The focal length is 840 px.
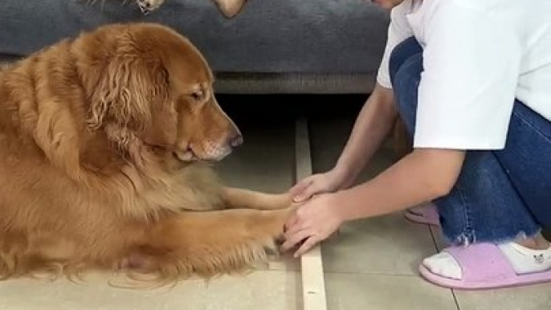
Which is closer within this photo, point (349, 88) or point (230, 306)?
point (230, 306)

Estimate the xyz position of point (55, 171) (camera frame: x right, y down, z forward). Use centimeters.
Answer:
(-44, 3, 169)

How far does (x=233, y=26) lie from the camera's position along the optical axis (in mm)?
2082

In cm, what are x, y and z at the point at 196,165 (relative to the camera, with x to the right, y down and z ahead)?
(-18, 2, 190)

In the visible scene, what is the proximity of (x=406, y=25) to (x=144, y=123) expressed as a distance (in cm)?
64

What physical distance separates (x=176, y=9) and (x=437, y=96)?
84 centimetres

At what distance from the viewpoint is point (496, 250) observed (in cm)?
173

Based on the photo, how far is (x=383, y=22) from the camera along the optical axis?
2.11 meters

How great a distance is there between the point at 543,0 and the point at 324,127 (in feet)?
4.31

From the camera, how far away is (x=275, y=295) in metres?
1.70

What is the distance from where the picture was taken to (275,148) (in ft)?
8.63

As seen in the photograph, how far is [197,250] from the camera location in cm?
174

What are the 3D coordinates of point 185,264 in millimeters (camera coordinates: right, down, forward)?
(-184, 225, 1729)

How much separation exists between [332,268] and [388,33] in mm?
602

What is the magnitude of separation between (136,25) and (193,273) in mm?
530

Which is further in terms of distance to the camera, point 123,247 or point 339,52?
point 339,52

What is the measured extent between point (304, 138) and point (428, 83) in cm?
100

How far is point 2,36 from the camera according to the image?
2137mm

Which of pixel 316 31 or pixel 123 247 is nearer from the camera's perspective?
pixel 123 247

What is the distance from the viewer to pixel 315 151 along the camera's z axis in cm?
257

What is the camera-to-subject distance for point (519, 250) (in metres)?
1.74
